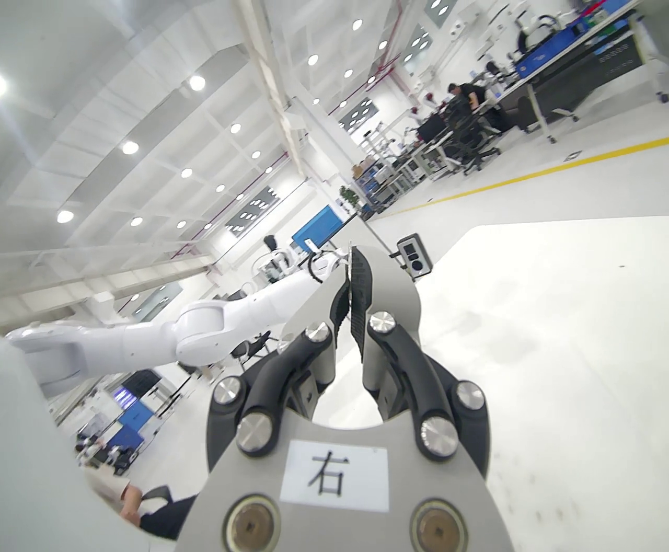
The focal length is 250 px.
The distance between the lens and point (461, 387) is 7.1 cm.
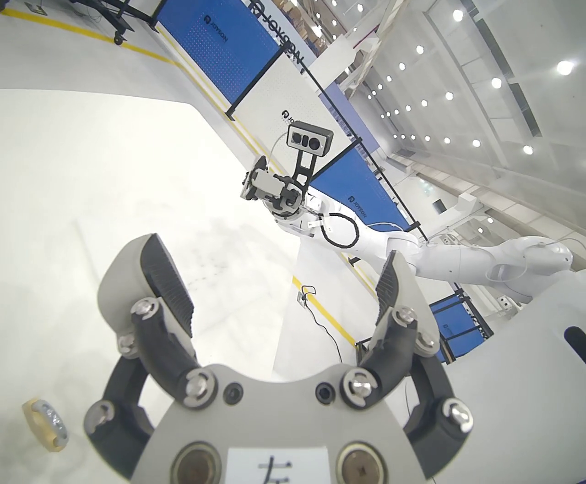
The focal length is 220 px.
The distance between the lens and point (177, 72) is 235.7 cm.
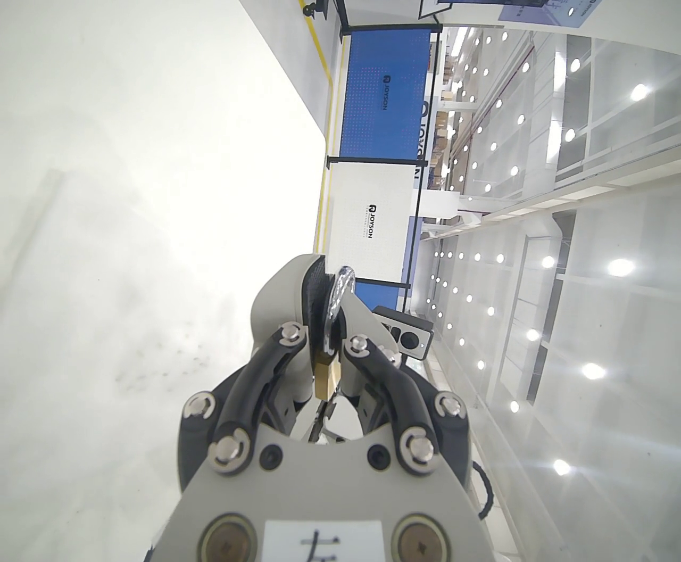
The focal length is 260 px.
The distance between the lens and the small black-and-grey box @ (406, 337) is 25.6 cm.
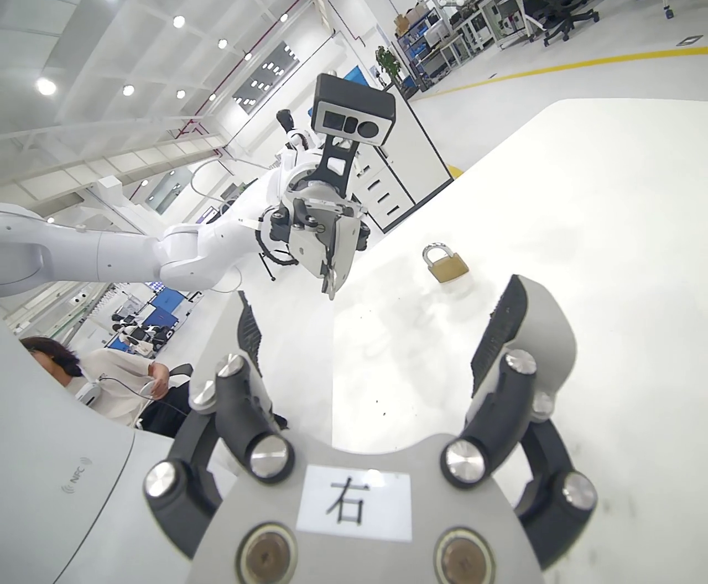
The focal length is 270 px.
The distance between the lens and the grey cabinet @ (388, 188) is 199.5 cm.
